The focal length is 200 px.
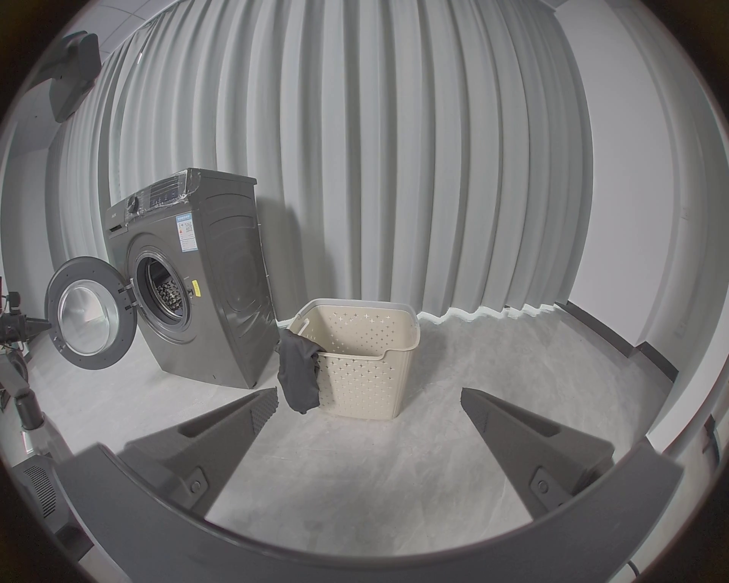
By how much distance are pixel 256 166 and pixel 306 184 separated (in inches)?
11.40

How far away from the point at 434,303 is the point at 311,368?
955 millimetres

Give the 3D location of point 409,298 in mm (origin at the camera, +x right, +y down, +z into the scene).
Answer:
(271, 48, 1206)

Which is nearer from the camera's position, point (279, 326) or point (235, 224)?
point (235, 224)

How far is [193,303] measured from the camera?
54.6cm

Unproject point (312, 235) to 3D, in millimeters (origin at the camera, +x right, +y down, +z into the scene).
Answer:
(-294, -306, 1042)

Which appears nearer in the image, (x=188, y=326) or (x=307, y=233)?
(x=188, y=326)

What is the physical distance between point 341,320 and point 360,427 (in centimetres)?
40.5

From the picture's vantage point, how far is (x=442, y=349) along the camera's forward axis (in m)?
0.998

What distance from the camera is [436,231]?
1072 millimetres

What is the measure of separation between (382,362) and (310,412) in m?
0.407

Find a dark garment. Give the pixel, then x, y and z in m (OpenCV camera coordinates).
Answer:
(298,370), at (-0.185, 0.219, 0.503)

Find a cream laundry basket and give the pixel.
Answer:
(365, 365)

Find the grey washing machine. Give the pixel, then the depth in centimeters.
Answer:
(198, 281), 51.0 centimeters

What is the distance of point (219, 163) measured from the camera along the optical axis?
2.751ft

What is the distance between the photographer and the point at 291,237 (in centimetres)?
105.5

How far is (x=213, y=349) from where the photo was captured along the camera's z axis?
62.2 centimetres

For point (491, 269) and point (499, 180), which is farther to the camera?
point (491, 269)

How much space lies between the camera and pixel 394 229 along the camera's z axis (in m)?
1.074

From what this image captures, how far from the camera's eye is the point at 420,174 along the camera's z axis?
2.966ft
